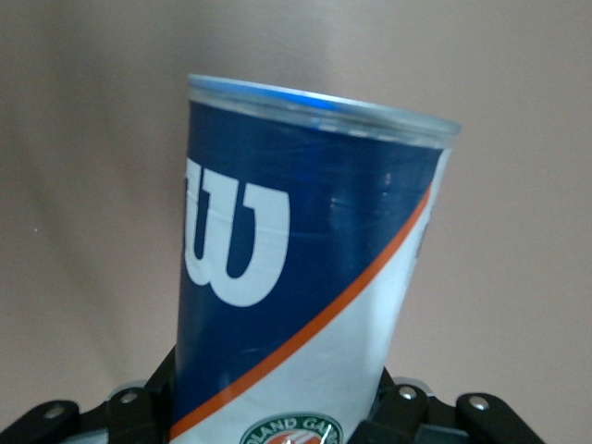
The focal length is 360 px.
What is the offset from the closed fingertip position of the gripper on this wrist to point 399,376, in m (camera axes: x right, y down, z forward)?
(0.082, 0.048, 0.088)

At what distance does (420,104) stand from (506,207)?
93 mm

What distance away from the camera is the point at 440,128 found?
20.8cm

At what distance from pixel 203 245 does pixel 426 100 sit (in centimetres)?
20.4

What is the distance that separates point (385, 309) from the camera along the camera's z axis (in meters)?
0.10

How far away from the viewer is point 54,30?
22.2 centimetres

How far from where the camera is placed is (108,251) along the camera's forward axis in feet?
0.78

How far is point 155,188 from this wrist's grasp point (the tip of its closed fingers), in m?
0.14

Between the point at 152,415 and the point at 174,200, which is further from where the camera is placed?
the point at 174,200

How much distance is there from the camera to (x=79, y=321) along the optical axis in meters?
0.24

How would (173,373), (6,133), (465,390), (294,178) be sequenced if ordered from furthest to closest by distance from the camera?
(465,390)
(6,133)
(173,373)
(294,178)

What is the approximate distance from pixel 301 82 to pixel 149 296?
17.4 centimetres

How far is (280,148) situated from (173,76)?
18.9 cm

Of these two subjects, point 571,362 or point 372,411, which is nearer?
point 372,411

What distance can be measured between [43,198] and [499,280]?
314 mm

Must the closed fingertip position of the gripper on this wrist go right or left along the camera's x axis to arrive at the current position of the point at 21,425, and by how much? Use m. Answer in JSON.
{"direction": "left", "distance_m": 0.065}

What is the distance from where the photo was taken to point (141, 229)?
234mm

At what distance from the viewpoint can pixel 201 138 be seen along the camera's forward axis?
8.2 centimetres

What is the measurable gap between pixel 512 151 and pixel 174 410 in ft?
0.82

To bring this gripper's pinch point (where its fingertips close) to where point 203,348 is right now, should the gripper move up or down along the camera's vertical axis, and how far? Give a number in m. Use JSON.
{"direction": "up", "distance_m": 0.027}

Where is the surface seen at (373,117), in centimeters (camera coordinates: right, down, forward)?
(1.6, -2.2, 7.4)

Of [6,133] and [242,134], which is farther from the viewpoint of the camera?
[6,133]

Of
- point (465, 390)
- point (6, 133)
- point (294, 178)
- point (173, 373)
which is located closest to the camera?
point (294, 178)

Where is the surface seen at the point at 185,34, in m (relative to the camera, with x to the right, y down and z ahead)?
(-0.072, -0.120, 0.226)

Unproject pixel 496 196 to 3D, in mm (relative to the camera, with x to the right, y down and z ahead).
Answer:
(136, -18, 244)

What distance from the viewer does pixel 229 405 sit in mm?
93

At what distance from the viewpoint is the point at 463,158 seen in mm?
241
